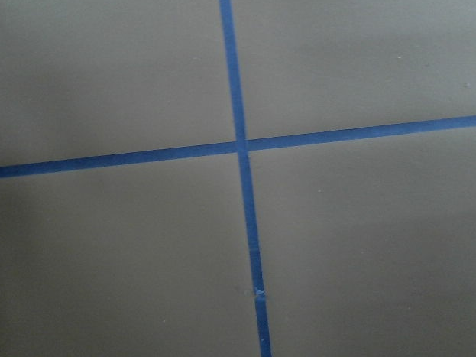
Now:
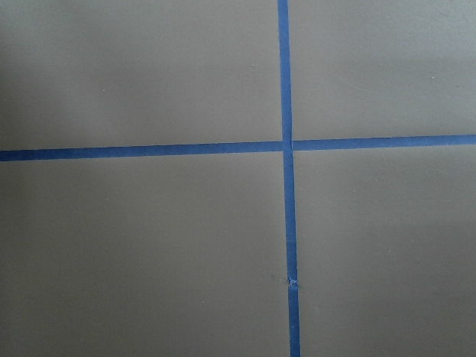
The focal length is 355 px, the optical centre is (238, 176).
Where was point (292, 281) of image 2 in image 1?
[258, 292]
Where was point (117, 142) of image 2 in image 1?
[51, 156]
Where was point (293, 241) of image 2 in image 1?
[256, 250]
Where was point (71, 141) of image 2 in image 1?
[0, 159]
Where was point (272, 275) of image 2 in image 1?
[236, 288]
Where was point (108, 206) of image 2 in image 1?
[49, 227]
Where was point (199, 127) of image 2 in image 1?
[142, 132]
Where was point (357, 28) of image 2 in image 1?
[311, 7]
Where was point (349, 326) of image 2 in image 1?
[323, 334]
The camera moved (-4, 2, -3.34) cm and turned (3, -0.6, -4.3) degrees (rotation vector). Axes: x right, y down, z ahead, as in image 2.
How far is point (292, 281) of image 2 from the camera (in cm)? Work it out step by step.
Match in image 1: (258, 292)
Lens distortion: small
Without the rotation = (258, 292) rotated by (-3, 0.6, 4.3) degrees = (253, 314)
Shift in x = 253 - 292 = -39 px
Pixels from centre = 253 - 238 = 15 px
Depth = (focal length · move right - pixels from centre · move ahead) / shift = (355 · (-4) - 15 · (-3.34)) / (-39) = (-1420 - (-50.1)) / (-39) = -1369.9 / (-39) = 35.1 cm
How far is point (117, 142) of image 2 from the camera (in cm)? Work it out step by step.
Match in image 1: (51, 156)
Lens distortion: small
Without the rotation = (51, 156) rotated by (-3, 0.6, 4.3) degrees = (58, 161)
Shift in x = 58 - 117 = -59 px
Pixels from centre = 58 - 238 = -180 px
Depth = (focal length · move right - pixels from centre · move ahead) / shift = (355 · (-4) - (-180) · (-3.34)) / (-59) = (-1420 - 601.2) / (-59) = -2021.2 / (-59) = 34.3 cm
